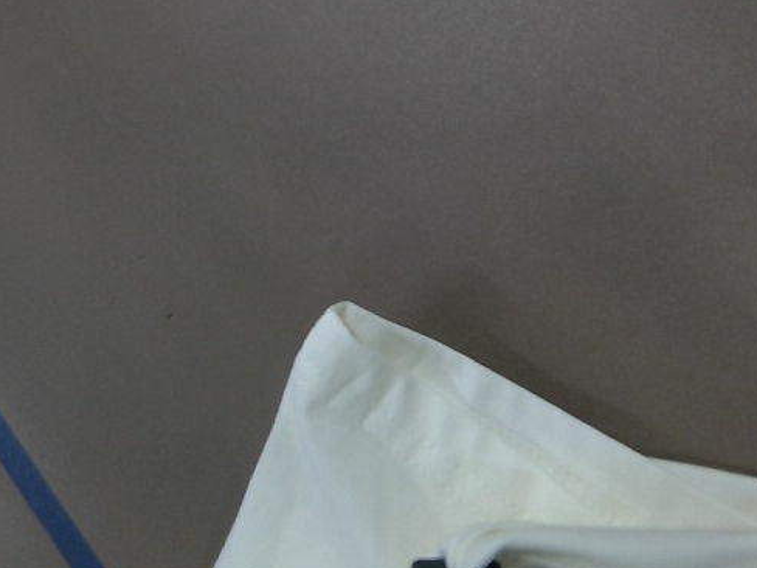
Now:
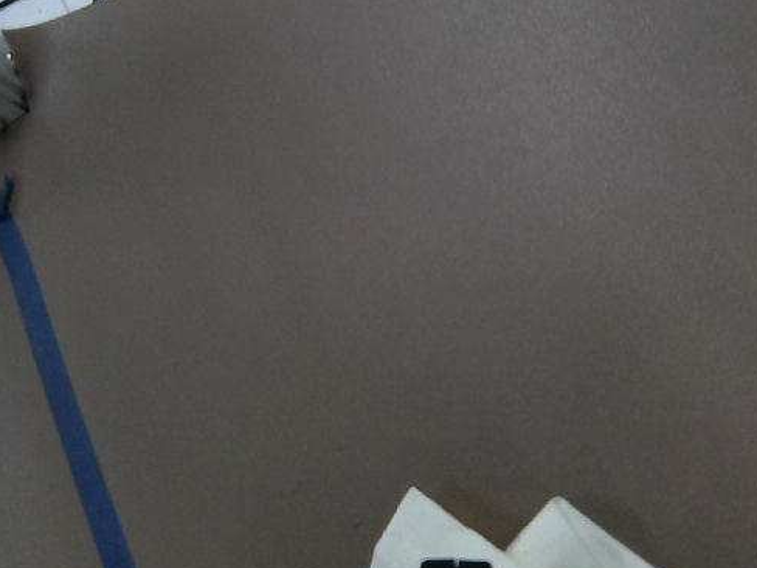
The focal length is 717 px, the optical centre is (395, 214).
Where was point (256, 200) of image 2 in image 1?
[27, 56]
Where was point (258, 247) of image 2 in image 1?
[38, 99]
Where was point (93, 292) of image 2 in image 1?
out of view
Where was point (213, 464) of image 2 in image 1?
[44, 303]
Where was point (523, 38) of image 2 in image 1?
out of view
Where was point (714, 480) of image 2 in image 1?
[461, 194]
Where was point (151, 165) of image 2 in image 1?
out of view
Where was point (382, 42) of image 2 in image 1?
out of view
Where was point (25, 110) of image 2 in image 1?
out of view
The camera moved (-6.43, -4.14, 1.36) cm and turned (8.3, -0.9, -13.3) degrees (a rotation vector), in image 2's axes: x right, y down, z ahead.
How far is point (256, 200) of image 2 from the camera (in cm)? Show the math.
Same point in image 1: (27, 56)
Lens distortion: small
With the camera's turn undone = (27, 56) rotated by (-8.3, 0.9, 13.3) degrees = (84, 87)
Shift in x = 84 - 256 = -172 px
Pixels from centre = 84 - 395 = -311 px
Depth = (focal length · move right - pixels from centre · move ahead) / shift = (717 · (-6.43) - (-311) · 1.36) / (-172) = (-4610.31 - (-422.96)) / (-172) = -4187.35 / (-172) = 24.3 cm
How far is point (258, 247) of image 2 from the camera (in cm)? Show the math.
Same point in image 1: (38, 99)
Lens distortion: small
With the camera's turn undone = (38, 99) rotated by (-8.3, 0.9, 13.3) degrees = (82, 128)
Shift in x = 82 - 258 = -176 px
Pixels from centre = 82 - 395 = -313 px
Depth = (focal length · move right - pixels from centre · move ahead) / shift = (717 · (-6.43) - (-313) · 1.36) / (-176) = (-4610.31 - (-425.68)) / (-176) = -4184.63 / (-176) = 23.8 cm
